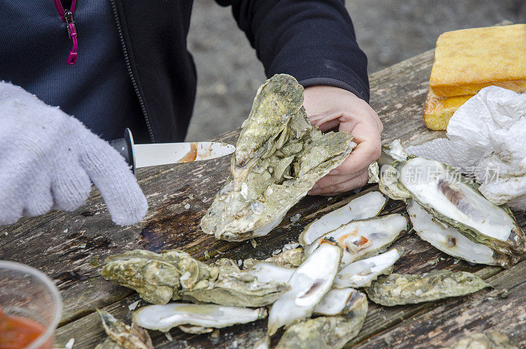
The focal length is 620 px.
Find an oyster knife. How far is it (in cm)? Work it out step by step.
Pixel: (167, 151)
Opposite edges: (110, 144), (233, 151)
Size in the image = √((233 - 110)² + (151 - 144)²) = 123 px
Real size ≈ 10.5 cm
Distance = focal length × real size / size in the image = 620 × 10.5 / 123 = 52.9 cm
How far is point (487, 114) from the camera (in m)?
0.525
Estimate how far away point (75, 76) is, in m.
0.591
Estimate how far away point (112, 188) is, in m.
0.462
